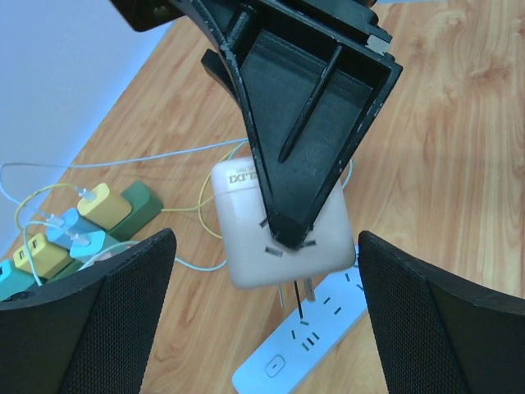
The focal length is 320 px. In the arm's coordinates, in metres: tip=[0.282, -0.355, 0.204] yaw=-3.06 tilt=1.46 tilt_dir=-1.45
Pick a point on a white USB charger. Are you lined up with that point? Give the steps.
White USB charger: pixel (259, 262)
Spot straight below the gripper: (265, 243)
Error right in the image ≈ 0.001 m
Error up in the image ≈ -0.013 m
Image right, in the arm's axes = (cos(yaw), sin(yaw)) = (cos(-3.06), sin(-3.06)) = (-0.997, -0.082)
Image up, in the arm's axes = (-sin(yaw), cos(yaw)) = (0.082, -0.997)
Move = error right × image right + error up × image up = 0.001 × (-0.997, -0.082) + (-0.013) × (0.082, -0.997) = (-0.002, 0.013) m
Target = tip + move = (0.282, -0.355) + (-0.002, 0.013) = (0.280, -0.342) m
Distance to move = √((-0.002)² + 0.013²) = 0.013 m
Lined up (within 0.02 m)? 0.013 < 0.02, so yes
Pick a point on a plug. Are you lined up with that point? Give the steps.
Plug: pixel (102, 205)
Spot straight below the gripper: (265, 243)
Error right in the image ≈ -0.237 m
Error up in the image ≈ 0.133 m
Image right, in the arm's axes = (cos(yaw), sin(yaw)) = (cos(-3.06), sin(-3.06)) = (-0.997, -0.082)
Image up, in the arm's axes = (-sin(yaw), cos(yaw)) = (0.082, -0.997)
Move = error right × image right + error up × image up = -0.237 × (-0.997, -0.082) + 0.133 × (0.082, -0.997) = (0.247, -0.113) m
Target = tip + move = (0.282, -0.355) + (0.247, -0.113) = (0.529, -0.468) m
Distance to move = √(0.247² + (-0.113)²) = 0.272 m
Lined up (within 0.02 m)? 0.272 ≥ 0.02, so no
